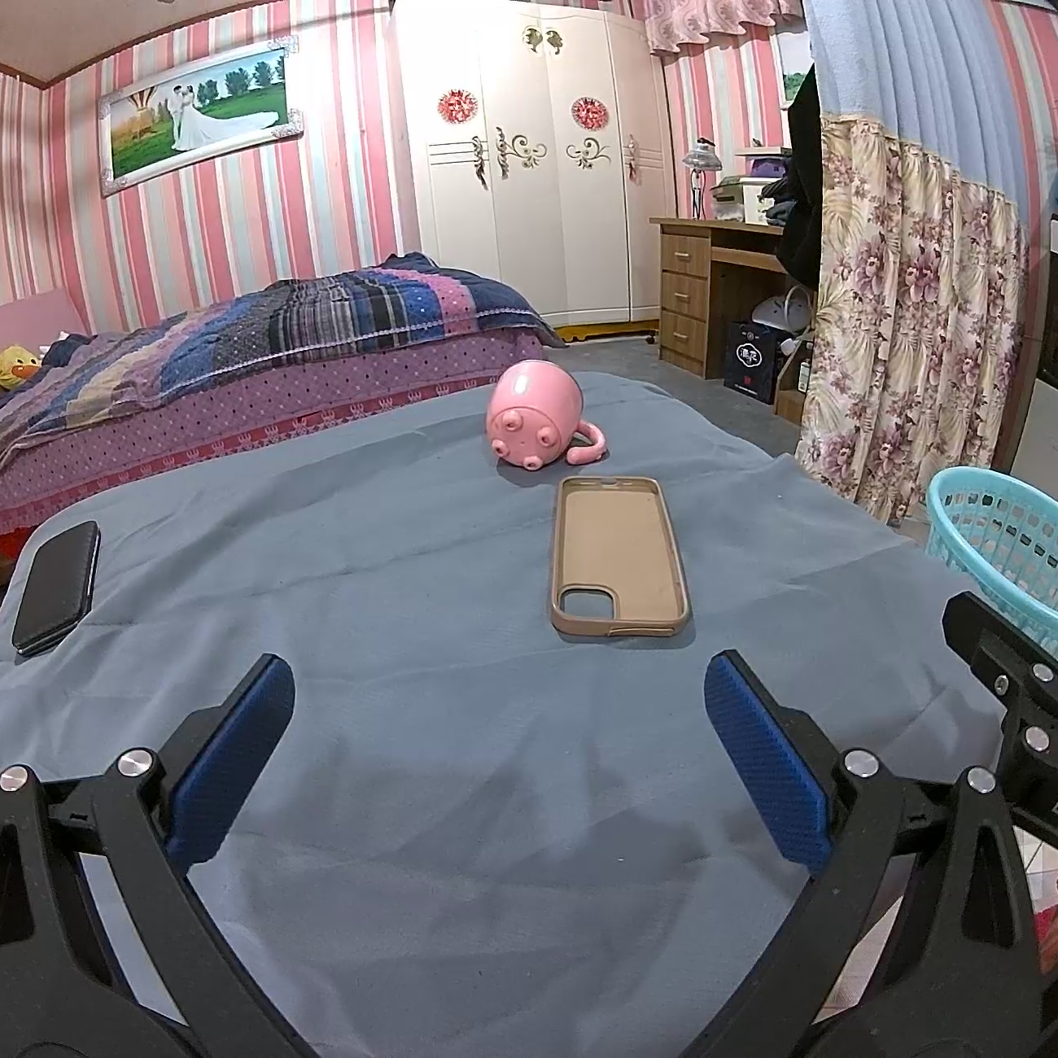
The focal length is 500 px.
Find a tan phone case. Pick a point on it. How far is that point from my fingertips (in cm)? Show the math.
Where the fingertips would meet: at (494, 649), depth ≈ 13.1 cm
Tan phone case: at (618, 557), depth ≈ 30.2 cm
Ahead = object depth − fingertip depth = 30.2 − 13.1 = 17.1 cm
Right of the fingertips ≈ 7.6 cm
Down from the fingertips ≈ -1.0 cm
Distance = √(ahead² + right² + down²) = √(17.1² + 7.6² + (-1.0)²) = 18.7 cm
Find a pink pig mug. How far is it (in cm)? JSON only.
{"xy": [535, 415], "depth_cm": 38.4}
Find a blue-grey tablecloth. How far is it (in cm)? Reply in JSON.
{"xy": [417, 570], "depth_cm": 31.3}
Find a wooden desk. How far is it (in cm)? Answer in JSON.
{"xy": [710, 277], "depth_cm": 185.8}
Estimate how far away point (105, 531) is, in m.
0.373
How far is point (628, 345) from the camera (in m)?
2.649
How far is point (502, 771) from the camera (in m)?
0.193
